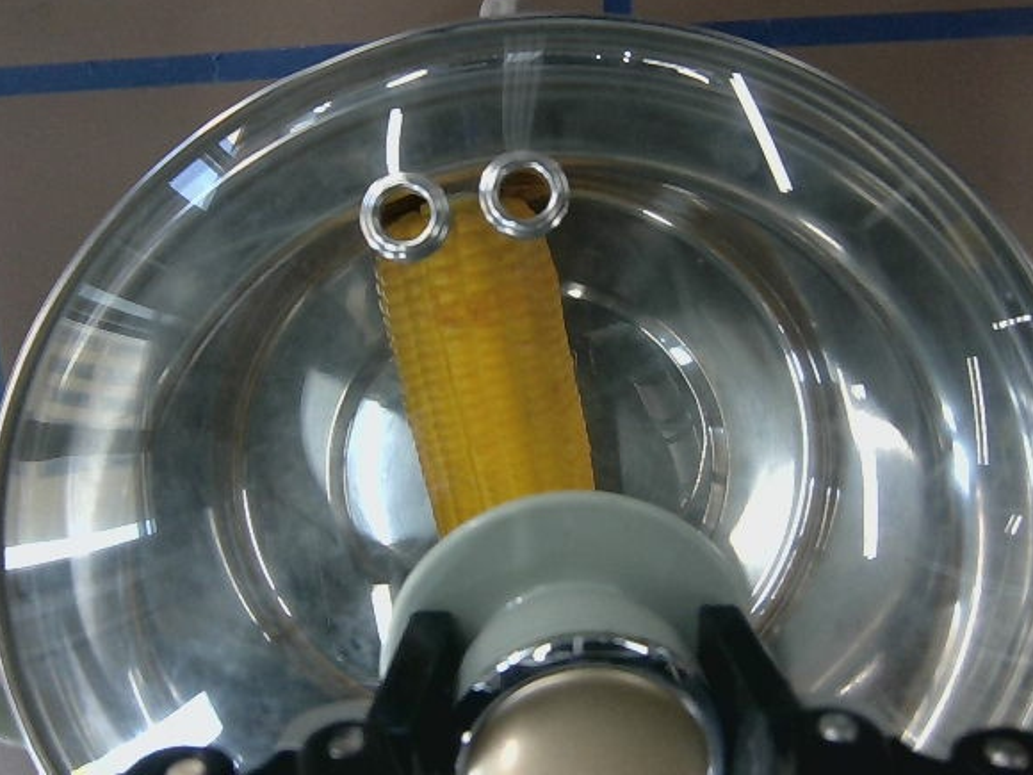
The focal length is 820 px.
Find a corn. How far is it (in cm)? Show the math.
Location: (479, 383)
Edge pixels: (400, 380), (569, 338)
Size in the image = √((569 - 400)² + (380 - 338)²) = 174 px
Physical size ≈ 4.9 cm
Distance = focal length · physical size / size in the image = 820 · 4.9 / 174 = 23.1 cm
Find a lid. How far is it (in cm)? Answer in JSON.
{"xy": [791, 277], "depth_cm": 22.5}
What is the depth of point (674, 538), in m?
0.147
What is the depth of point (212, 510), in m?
0.224
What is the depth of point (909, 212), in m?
0.182
